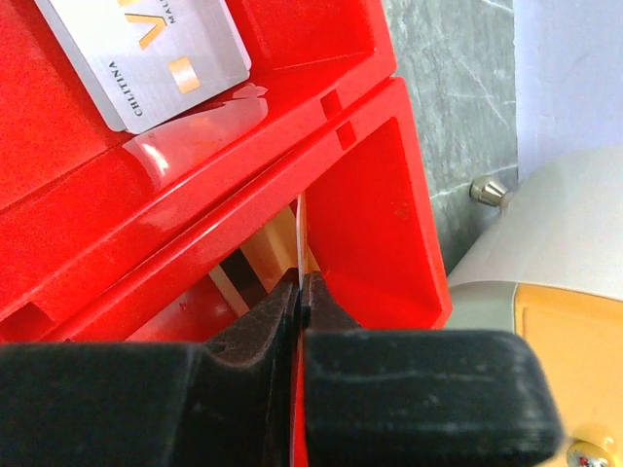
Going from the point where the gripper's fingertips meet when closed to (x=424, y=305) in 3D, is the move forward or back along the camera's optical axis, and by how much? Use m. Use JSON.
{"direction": "forward", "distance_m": 0.037}

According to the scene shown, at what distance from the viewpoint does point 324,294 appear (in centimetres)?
11.3

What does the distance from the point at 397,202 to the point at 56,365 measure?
0.442 feet

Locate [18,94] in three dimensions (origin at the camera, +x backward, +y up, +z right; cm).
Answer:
(-11.9, 4.3, -9.5)

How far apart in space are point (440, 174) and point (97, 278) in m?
0.276

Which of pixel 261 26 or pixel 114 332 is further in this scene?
pixel 261 26

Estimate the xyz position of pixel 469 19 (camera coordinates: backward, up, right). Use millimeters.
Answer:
(-296, 165, 118)

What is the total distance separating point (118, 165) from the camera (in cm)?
11.4

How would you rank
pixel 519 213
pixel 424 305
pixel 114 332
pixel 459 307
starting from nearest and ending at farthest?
pixel 114 332
pixel 424 305
pixel 459 307
pixel 519 213

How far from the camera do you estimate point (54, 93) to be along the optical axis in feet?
0.413

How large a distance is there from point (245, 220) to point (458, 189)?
0.278 meters

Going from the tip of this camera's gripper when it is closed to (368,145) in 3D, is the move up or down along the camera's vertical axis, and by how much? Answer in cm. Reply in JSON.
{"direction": "up", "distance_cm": 4.9}

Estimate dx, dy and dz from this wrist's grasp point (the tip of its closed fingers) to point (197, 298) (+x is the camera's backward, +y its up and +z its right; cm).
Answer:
(-2.6, -1.4, -5.3)

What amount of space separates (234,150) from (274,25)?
0.071 metres

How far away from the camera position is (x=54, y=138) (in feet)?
0.419

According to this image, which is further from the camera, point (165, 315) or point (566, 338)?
point (566, 338)

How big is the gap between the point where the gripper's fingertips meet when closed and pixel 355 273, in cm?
6.3

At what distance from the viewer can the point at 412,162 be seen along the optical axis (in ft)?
0.467

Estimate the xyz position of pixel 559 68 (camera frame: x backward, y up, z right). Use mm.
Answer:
(-365, 156, 232)

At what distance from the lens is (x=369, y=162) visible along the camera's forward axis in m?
0.148

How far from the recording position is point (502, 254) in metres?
0.232

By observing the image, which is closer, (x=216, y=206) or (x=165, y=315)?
(x=216, y=206)

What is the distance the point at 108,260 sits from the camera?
3.04 inches

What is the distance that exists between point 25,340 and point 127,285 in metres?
0.019

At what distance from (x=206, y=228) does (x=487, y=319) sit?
186 millimetres

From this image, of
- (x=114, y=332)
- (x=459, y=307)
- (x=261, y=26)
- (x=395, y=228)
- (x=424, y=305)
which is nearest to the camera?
(x=114, y=332)

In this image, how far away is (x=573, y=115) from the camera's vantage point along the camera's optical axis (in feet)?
1.242
